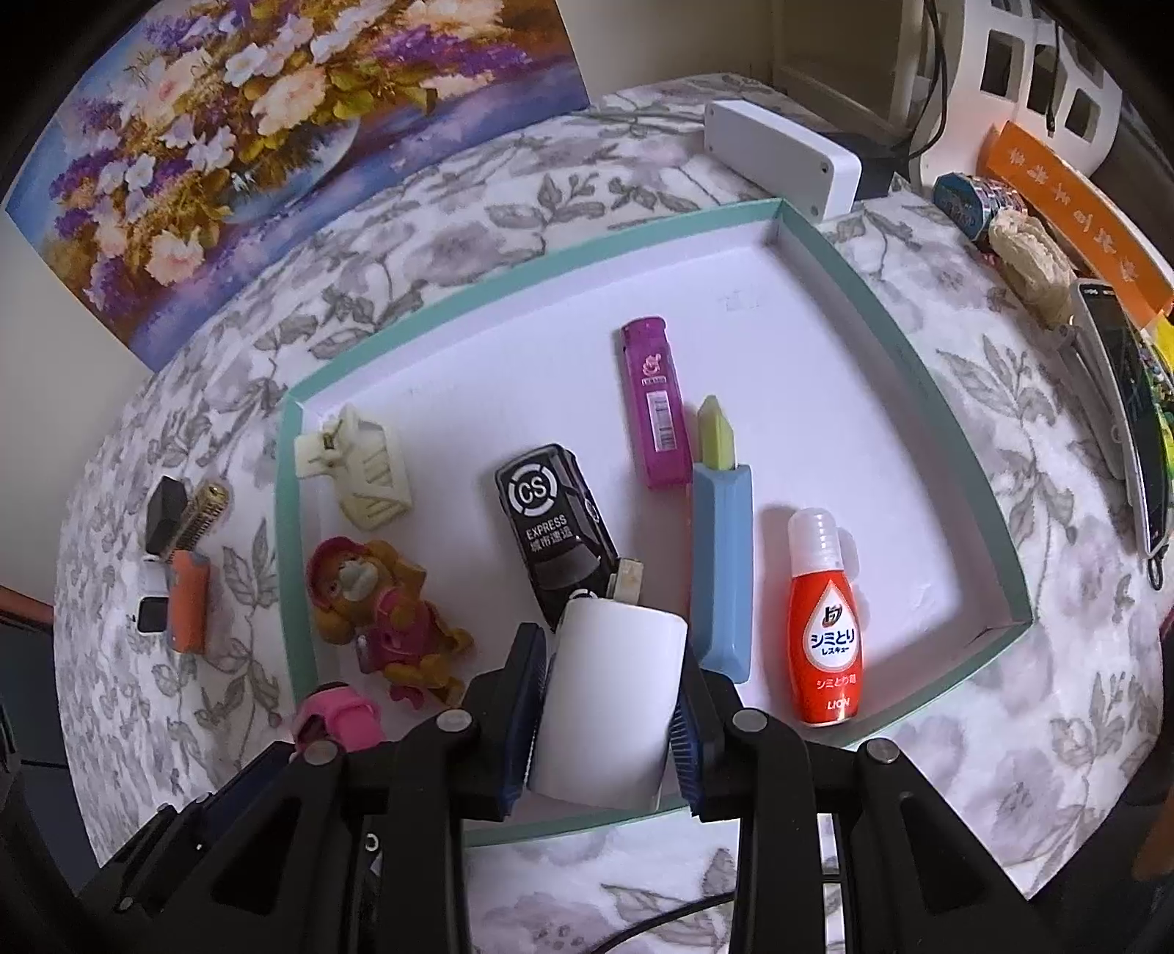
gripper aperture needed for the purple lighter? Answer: 0.021m
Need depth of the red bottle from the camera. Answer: That's 0.126m.
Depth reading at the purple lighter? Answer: I'd estimate 0.171m.
